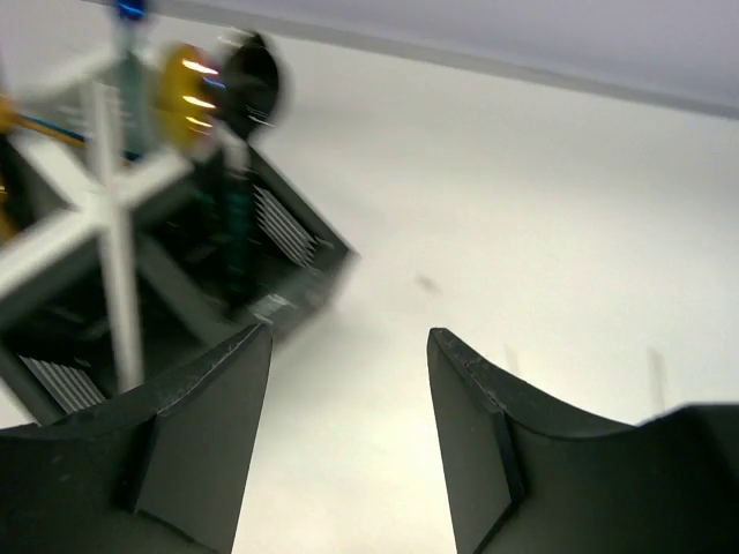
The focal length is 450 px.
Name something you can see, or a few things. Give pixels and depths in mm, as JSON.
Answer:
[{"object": "black utensil", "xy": [248, 81], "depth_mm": 223}, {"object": "gold utensil", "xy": [185, 87], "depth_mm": 216}, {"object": "containers", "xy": [289, 245], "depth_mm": 302}]

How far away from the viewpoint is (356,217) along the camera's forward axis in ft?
1.409

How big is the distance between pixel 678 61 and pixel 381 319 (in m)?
0.448

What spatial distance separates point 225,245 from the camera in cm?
28.9

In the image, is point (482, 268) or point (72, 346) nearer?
point (72, 346)

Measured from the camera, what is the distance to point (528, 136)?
1.625 ft

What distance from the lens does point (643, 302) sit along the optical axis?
45.7 centimetres

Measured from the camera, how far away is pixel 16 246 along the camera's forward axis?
0.746 feet

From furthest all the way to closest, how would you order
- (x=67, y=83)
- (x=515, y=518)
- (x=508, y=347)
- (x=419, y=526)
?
(x=508, y=347) > (x=419, y=526) > (x=67, y=83) > (x=515, y=518)

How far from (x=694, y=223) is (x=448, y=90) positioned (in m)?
0.313

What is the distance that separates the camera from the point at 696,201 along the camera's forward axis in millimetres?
511

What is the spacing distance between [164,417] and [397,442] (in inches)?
12.81

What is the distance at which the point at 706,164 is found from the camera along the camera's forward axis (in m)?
0.531

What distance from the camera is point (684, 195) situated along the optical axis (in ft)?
1.674

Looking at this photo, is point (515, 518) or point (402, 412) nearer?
point (515, 518)

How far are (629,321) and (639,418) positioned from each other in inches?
3.69

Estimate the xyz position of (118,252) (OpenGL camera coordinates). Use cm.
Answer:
(-13.3, 1.7, -24.1)

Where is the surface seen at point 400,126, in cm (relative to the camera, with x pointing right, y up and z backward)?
(3.6, 16.4, -46.9)
